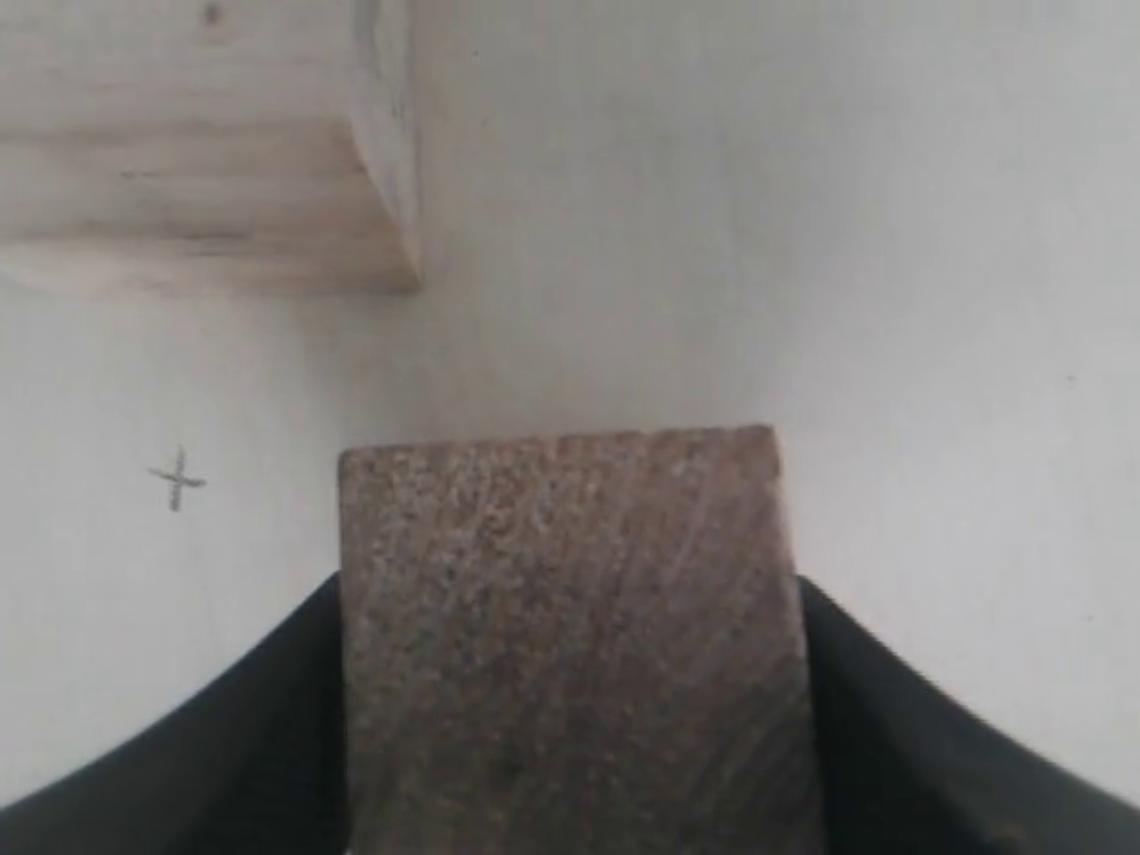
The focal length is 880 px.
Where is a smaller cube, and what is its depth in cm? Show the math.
Pixel: (561, 537)
Opposite edges: (344, 661), (803, 639)
Apparent size = √((803 - 344)² + (661 - 639)²) = 460 px
Physical size ≈ 4.6 cm
Depth = focal length × physical size / apparent size = 880 × 4.6 / 460 = 8.8 cm
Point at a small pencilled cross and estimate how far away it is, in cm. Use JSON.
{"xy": [175, 478], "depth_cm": 14.1}
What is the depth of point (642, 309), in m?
0.148
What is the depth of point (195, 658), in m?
0.137
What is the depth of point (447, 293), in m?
0.146
